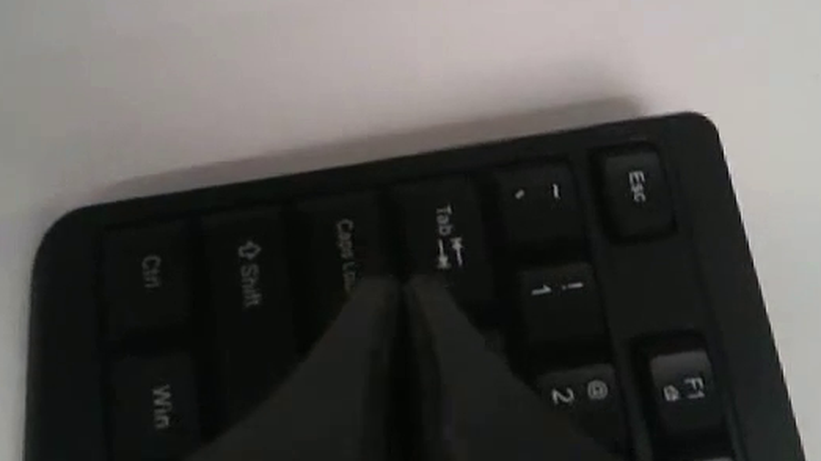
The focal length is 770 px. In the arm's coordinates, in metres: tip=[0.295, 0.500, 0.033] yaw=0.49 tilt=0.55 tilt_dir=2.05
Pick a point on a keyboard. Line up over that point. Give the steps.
Keyboard: pixel (248, 278)
Where the gripper would land: (393, 353)
Offset right in the image ≈ -0.029 m
Offset up in the image ≈ 0.014 m
Image right, in the arm's axes = (cos(yaw), sin(yaw)) = (cos(0.49), sin(0.49)) = (0.882, 0.471)
Image up, in the arm's axes = (-sin(yaw), cos(yaw)) = (-0.471, 0.882)
Move = offset right × image right + offset up × image up = -0.029 × (0.882, 0.471) + 0.014 × (-0.471, 0.882) = (-0.032, -0.001) m
Goal = tip + move = (0.295, 0.500) + (-0.032, -0.001) = (0.263, 0.499) m
Length of the move = √((-0.032)² + (-0.001)²) = 0.032 m
Lined up before moving (within 0.02 m)? 0.032 ≥ 0.02, so no
